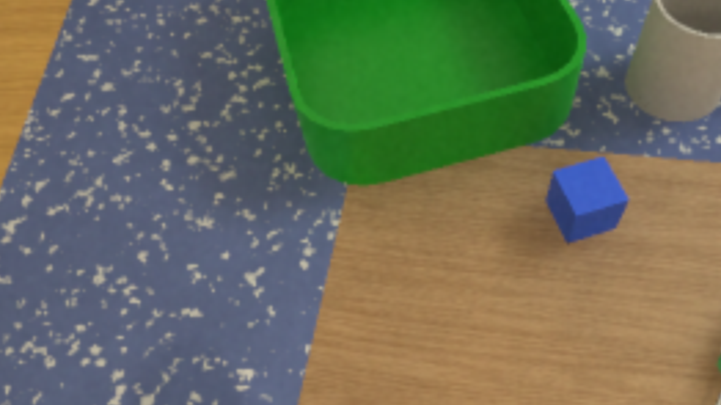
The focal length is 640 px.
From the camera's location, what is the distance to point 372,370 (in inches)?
16.20

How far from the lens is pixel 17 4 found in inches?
75.01

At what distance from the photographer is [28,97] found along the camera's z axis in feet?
5.587

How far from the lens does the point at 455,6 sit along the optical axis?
1.906ft

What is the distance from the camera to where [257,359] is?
0.426 metres
